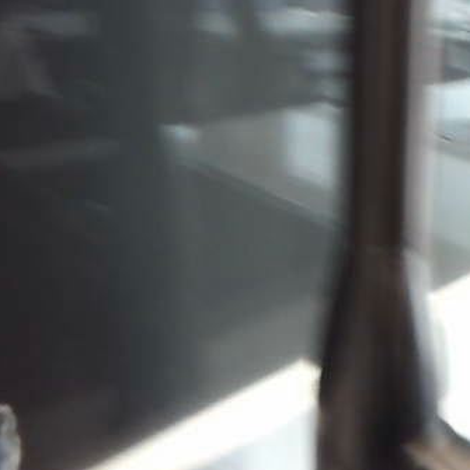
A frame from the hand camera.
Operator question: is the faucet stem @ [378, 178] on the right of the gripper? Reply YES or NO.
=> YES
How far forward, along the gripper's axis, is the faucet stem @ [378, 178] from the tips of the jaws in metres? Roughly is fine. Use a full sentence.
=> For the fingertips to be even with the faucet stem @ [378, 178], the arm must advance 0.09 meters.
